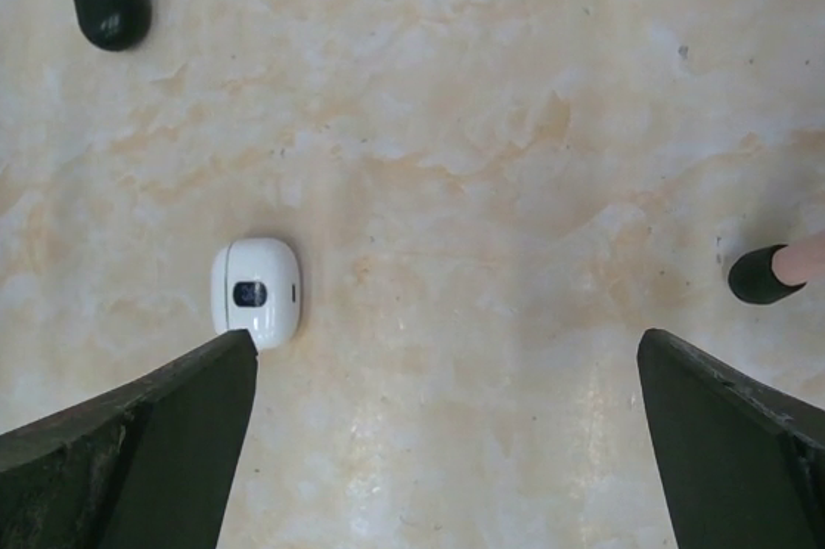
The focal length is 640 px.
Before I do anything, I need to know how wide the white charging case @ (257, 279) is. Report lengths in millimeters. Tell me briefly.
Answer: The white charging case @ (257, 279) is roughly 43 mm across.
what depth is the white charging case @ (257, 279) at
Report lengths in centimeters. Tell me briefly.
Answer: The estimated depth of the white charging case @ (257, 279) from the camera is 29.9 cm.
